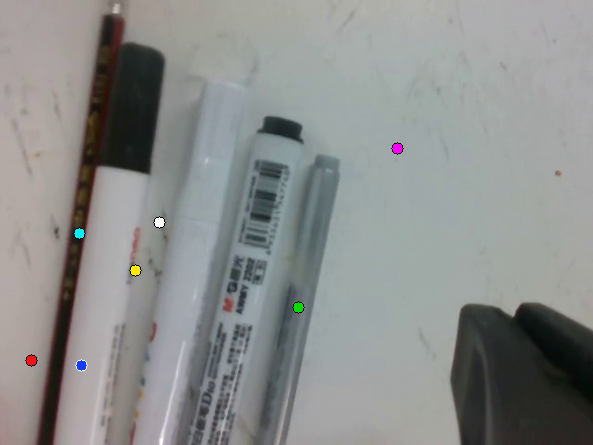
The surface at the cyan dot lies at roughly 179 mm from the camera.
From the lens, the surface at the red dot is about 187 mm away.
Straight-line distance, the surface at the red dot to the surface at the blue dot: 27 mm.
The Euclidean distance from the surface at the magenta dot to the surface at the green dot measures 62 mm.
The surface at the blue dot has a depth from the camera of 171 mm.
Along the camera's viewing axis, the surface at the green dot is 186 mm out.
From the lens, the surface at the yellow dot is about 184 mm away.
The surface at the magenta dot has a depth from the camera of 185 mm.
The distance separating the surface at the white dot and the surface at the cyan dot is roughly 25 mm.
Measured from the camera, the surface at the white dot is 183 mm away.
